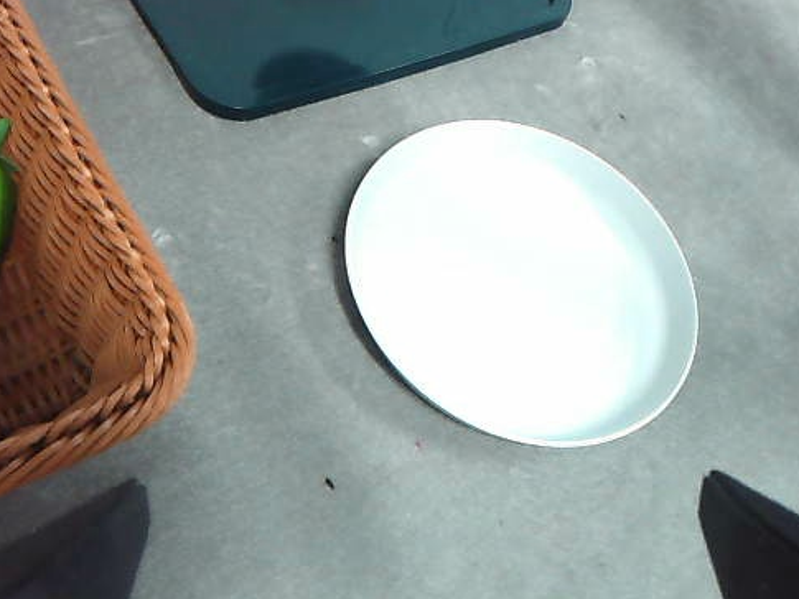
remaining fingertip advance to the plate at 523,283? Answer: The plate at 523,283: 26.2 cm.
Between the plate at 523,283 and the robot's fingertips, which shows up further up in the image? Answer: The plate at 523,283 is further up in the image.
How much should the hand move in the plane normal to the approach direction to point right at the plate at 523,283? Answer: It's 4.8 cm right and 4.8 cm down.
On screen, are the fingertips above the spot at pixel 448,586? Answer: Yes.
